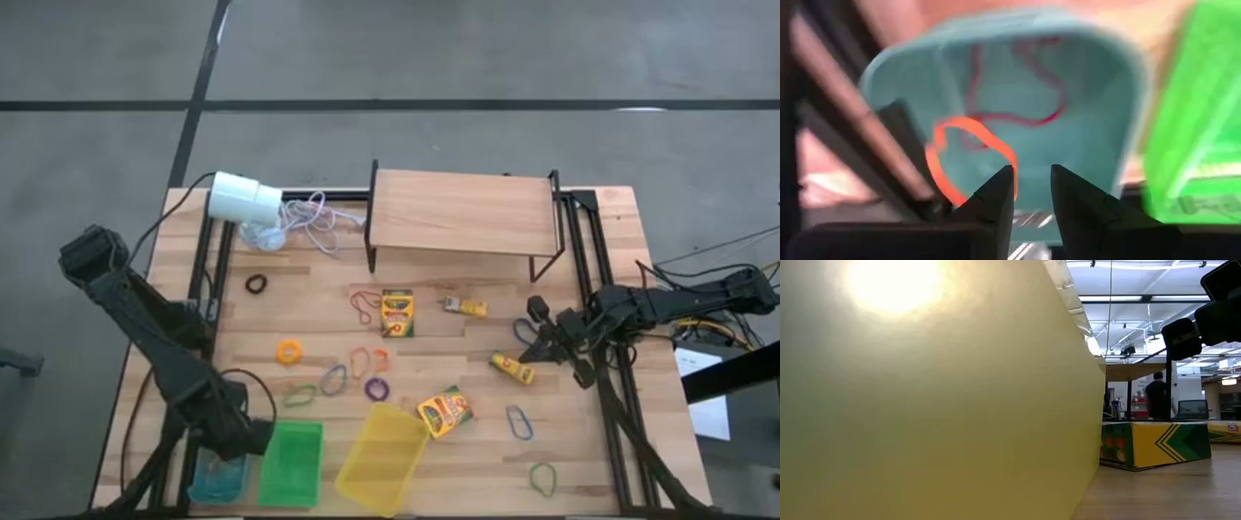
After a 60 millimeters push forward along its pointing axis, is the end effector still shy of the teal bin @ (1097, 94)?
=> No
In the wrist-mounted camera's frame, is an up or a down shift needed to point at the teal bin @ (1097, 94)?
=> Up
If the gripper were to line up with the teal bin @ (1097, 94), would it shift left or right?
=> Right
